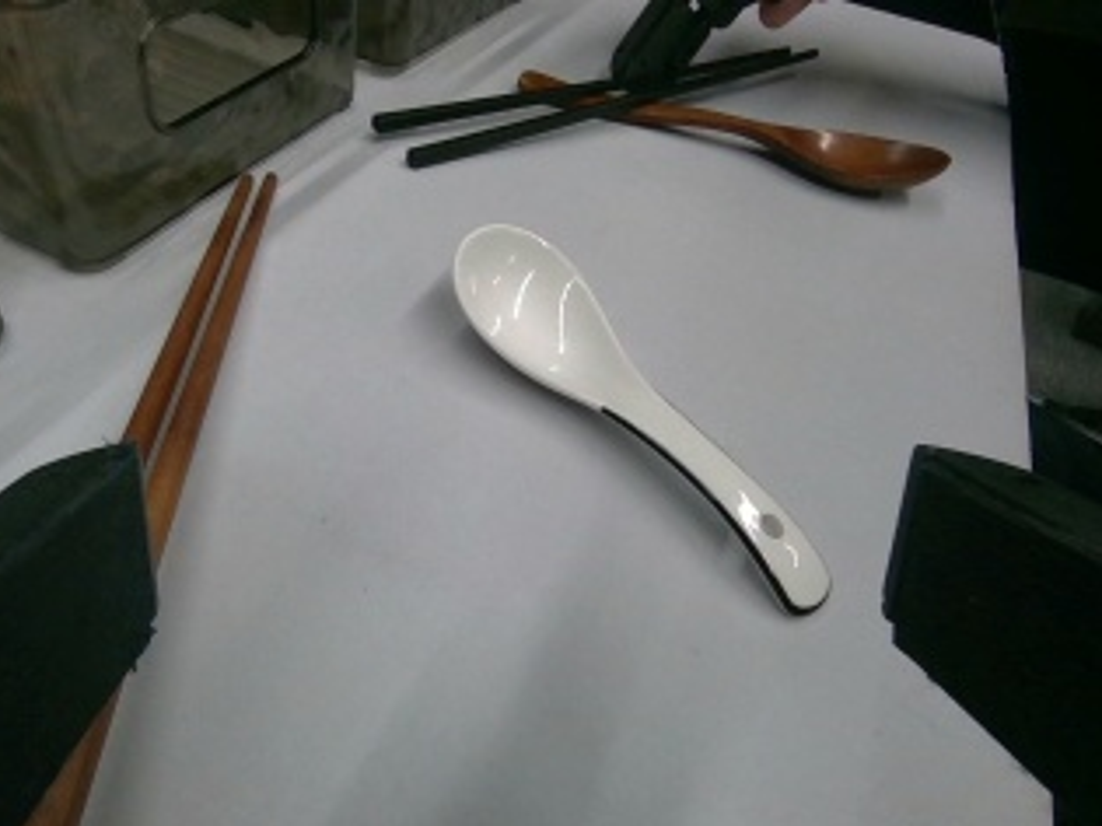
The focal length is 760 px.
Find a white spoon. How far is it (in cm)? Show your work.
Pixel: (530, 306)
Edges: (467, 239), (823, 596)
Span in the image = √((823 − 467)² + (596 − 239)²) = 504 px
Physical span ≈ 13.3 cm
Distance = focal length × physical span ÷ span in the image = 760 × 13.3 ÷ 504 = 20.1 cm
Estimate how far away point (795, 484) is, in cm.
20.6
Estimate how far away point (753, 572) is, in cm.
18.5
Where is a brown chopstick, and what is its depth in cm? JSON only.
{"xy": [166, 474], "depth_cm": 17.1}
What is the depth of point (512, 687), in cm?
15.9
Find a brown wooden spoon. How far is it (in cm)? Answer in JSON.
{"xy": [855, 162], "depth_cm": 31.1}
